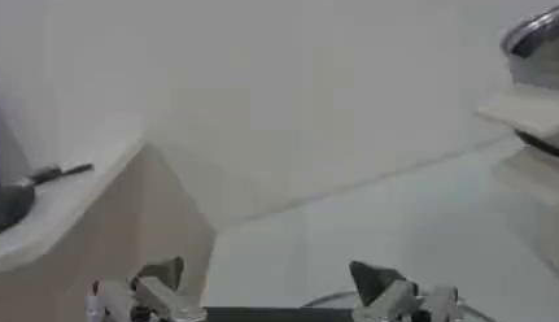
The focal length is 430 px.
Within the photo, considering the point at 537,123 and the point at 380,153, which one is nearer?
the point at 537,123

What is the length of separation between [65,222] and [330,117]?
0.43 meters

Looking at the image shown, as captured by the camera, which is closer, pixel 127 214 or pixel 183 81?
pixel 183 81

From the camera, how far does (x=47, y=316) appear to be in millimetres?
826

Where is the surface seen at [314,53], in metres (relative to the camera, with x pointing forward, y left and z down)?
(0.669, -0.053, -0.165)

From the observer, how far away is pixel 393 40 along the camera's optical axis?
661 millimetres

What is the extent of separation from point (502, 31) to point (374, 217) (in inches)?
13.23

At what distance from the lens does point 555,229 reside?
1.291ft

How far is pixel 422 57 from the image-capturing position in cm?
66.8

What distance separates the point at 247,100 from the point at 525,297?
0.46m

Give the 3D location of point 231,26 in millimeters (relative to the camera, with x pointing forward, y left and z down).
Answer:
(659, 75, -206)

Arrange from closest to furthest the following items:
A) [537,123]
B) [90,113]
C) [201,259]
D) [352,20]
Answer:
1. [537,123]
2. [352,20]
3. [90,113]
4. [201,259]

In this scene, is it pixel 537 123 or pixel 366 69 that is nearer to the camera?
pixel 537 123

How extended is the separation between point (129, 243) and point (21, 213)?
316mm

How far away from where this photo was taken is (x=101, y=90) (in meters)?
0.69

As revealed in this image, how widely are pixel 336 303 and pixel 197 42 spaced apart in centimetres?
43.6

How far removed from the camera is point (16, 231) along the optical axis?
0.43 meters

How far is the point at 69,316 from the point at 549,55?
0.89 meters

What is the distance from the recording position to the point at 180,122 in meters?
0.71

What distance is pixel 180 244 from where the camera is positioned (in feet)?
2.53

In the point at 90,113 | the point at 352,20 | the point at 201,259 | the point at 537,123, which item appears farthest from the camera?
the point at 201,259

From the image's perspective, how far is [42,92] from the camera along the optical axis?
0.70m

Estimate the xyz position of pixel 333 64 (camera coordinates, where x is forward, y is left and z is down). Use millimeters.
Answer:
(673, -83, -150)
